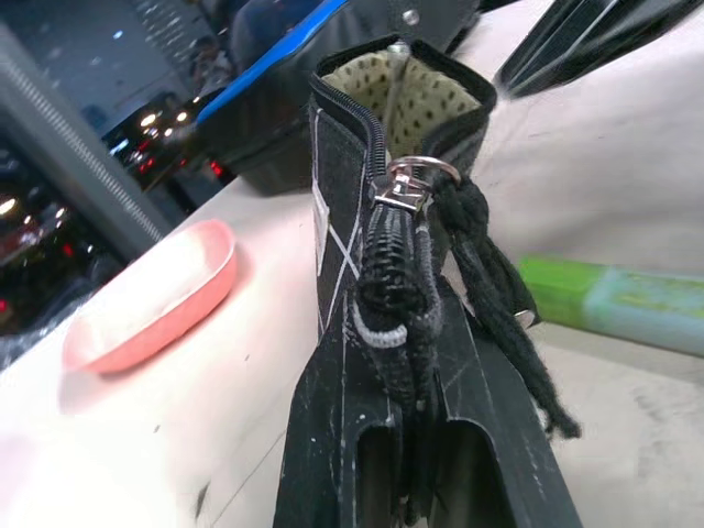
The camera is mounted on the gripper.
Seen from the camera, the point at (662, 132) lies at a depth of 231 mm.
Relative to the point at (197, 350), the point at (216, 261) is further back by 72 mm.
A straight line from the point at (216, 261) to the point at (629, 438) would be 317 mm long.
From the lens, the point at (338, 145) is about 133 mm away.
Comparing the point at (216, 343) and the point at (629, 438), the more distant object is the point at (216, 343).
